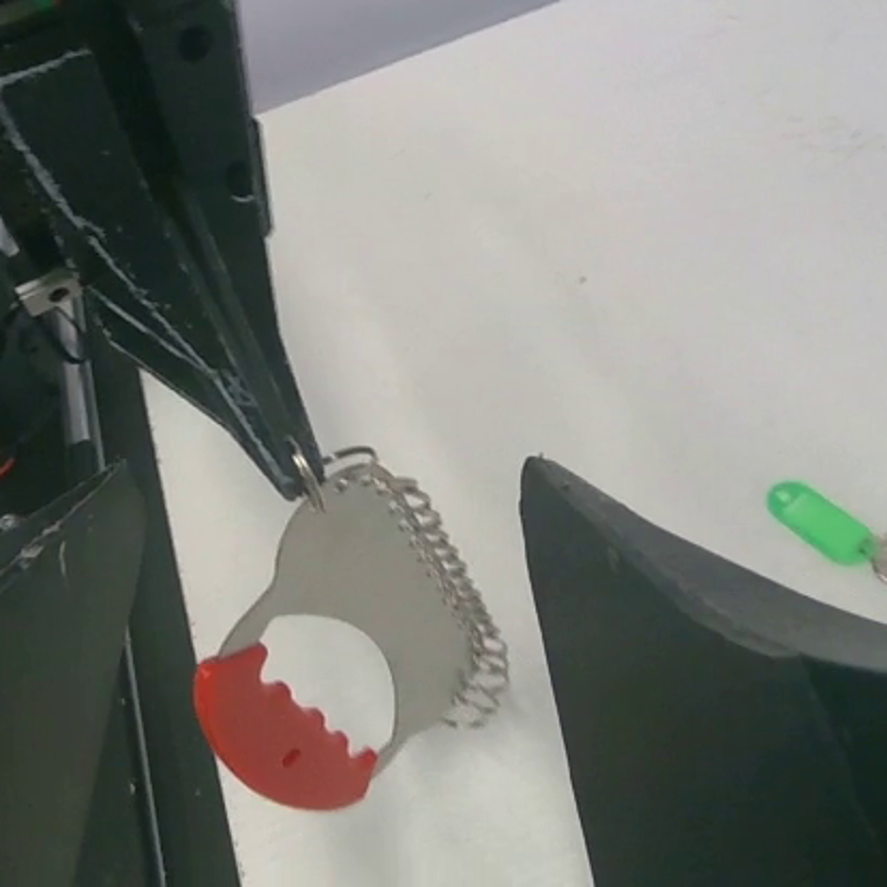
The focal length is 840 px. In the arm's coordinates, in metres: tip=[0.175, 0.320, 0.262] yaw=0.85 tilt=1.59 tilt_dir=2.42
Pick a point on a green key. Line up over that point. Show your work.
Green key: at (830, 528)
Spot straight below the gripper: (470, 815)
Offset right in the image ≈ 0.170 m
Offset up in the image ≈ 0.104 m
Image right, in the arm's axes = (cos(yaw), sin(yaw)) = (cos(0.85), sin(0.85)) = (0.660, 0.751)
Image up, in the arm's axes = (-sin(yaw), cos(yaw)) = (-0.751, 0.660)
Move = offset right × image right + offset up × image up = 0.170 × (0.660, 0.751) + 0.104 × (-0.751, 0.660) = (0.034, 0.196) m
Goal = tip + move = (0.175, 0.320) + (0.034, 0.196) = (0.209, 0.516) m
Distance to move = √(0.034² + 0.196²) = 0.199 m
Lined up already (within 0.02 m)? 0.199 ≥ 0.02, so no
